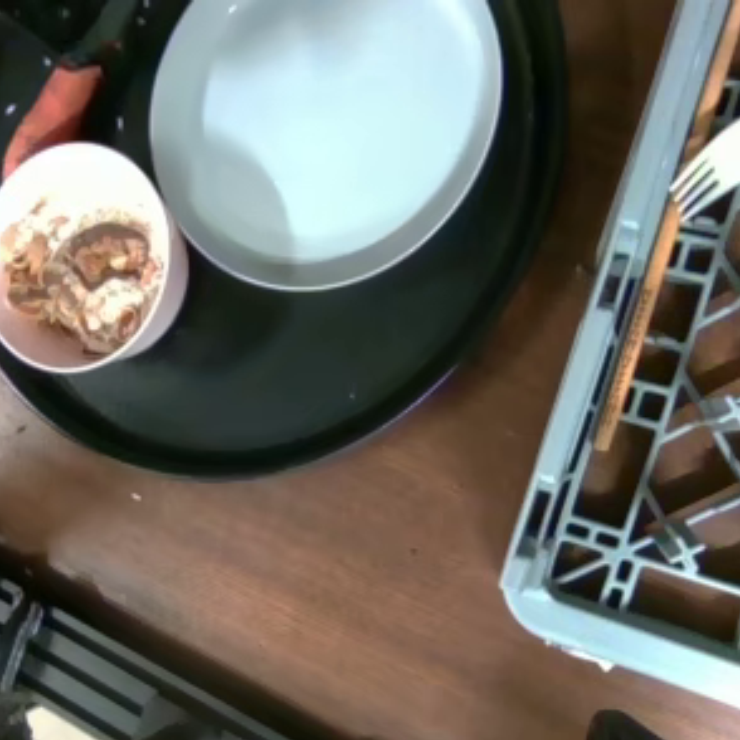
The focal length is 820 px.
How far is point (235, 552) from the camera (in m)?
0.454
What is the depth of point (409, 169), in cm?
41.1
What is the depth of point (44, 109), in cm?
44.8
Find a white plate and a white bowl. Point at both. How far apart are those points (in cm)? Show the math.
White plate: pixel (328, 99), depth ≈ 42.6 cm
White bowl: pixel (81, 177), depth ≈ 43.9 cm
Difference in the image plane ≈ 13.7 cm
Depth difference = 43.9 - 42.6 = 1.3 cm
Total distance = √(difference in the image plane² + depth difference²) = √(13.7² + 1.3²) = 13.8 cm
